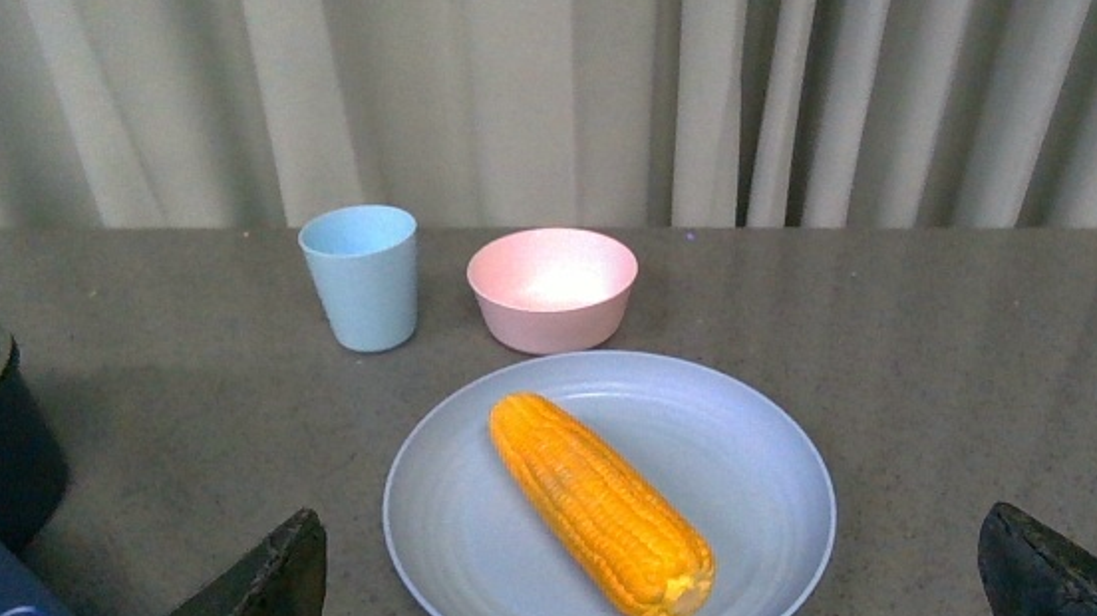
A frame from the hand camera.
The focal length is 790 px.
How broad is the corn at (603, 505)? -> Around 4.9 centimetres.
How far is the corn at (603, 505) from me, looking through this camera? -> Around 36.5 centimetres.
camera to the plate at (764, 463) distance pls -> Around 43.9 centimetres.
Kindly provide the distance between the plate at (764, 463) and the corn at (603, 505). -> Around 11.8 centimetres.
